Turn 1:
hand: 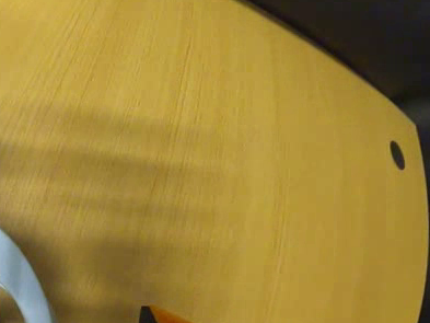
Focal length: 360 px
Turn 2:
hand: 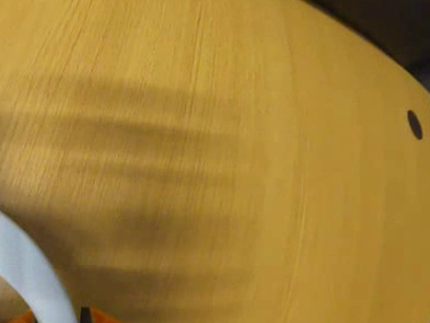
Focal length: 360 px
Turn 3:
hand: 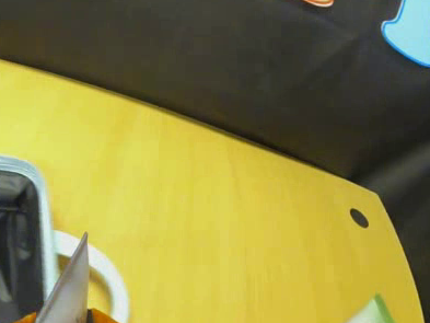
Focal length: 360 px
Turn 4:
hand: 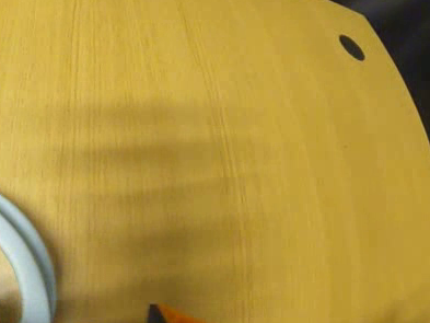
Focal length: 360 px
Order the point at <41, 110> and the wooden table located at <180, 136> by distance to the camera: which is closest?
the point at <41, 110>

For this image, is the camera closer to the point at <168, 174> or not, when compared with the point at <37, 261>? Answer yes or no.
no

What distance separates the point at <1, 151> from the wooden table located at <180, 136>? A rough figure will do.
around 16 cm

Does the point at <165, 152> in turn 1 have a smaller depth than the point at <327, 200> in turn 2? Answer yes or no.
yes

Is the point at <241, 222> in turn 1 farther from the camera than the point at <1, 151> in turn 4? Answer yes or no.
yes

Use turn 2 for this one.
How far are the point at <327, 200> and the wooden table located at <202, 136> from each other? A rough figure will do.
around 14 cm

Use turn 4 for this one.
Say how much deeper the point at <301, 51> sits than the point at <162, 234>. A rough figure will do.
around 19 cm

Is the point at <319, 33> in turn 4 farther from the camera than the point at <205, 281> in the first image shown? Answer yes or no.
yes

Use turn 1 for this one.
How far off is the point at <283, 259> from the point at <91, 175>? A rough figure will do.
around 19 cm

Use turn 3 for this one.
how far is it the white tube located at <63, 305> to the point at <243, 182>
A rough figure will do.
around 50 cm

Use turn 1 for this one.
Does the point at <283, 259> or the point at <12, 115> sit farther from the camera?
the point at <283, 259>

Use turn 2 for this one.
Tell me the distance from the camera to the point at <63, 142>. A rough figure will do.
around 21 cm

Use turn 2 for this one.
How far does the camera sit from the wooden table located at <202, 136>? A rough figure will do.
around 26 cm

